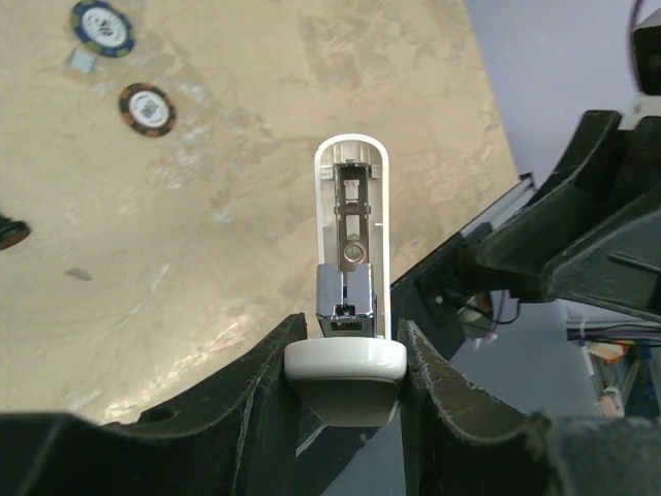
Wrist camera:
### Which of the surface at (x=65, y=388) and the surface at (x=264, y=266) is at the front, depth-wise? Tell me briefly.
The surface at (x=65, y=388) is in front.

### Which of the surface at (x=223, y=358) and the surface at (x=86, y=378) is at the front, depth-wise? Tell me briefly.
The surface at (x=86, y=378) is in front.

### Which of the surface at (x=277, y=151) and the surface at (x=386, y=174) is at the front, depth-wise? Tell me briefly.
The surface at (x=386, y=174) is in front.

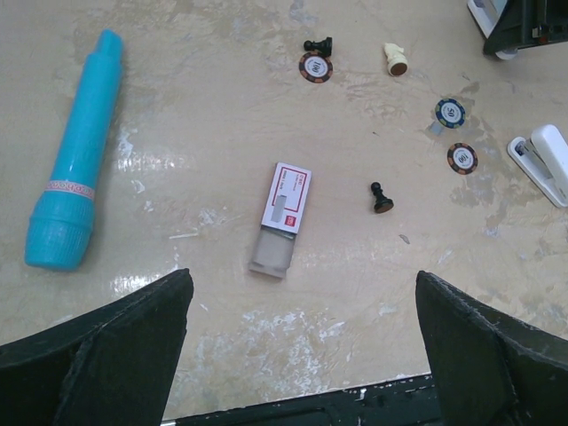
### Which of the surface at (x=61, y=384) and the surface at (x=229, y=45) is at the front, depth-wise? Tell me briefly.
The surface at (x=61, y=384) is in front.

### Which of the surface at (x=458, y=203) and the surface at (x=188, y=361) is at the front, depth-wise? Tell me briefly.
The surface at (x=188, y=361) is in front.

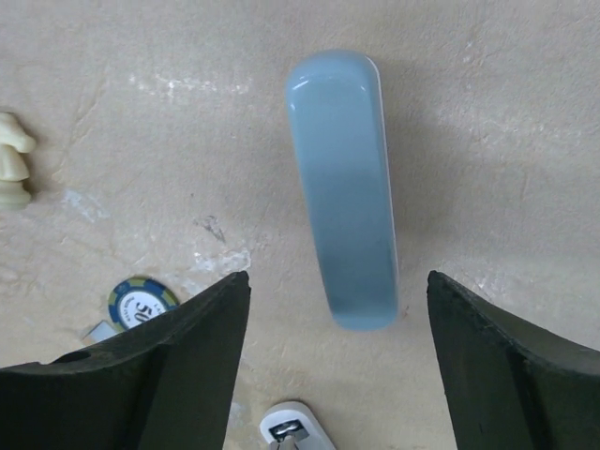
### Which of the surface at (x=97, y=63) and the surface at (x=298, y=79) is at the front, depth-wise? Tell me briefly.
The surface at (x=298, y=79) is in front.

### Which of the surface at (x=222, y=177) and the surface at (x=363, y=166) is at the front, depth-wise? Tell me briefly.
The surface at (x=363, y=166) is in front.

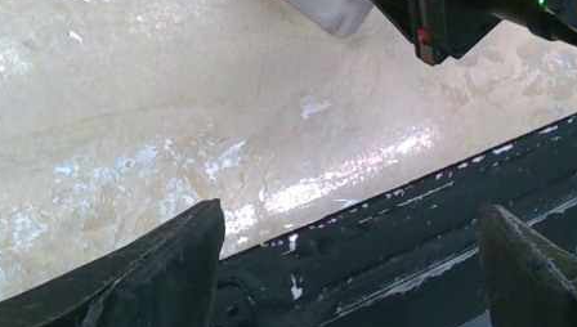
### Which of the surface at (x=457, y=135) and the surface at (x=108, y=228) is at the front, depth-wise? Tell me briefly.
The surface at (x=108, y=228) is in front.

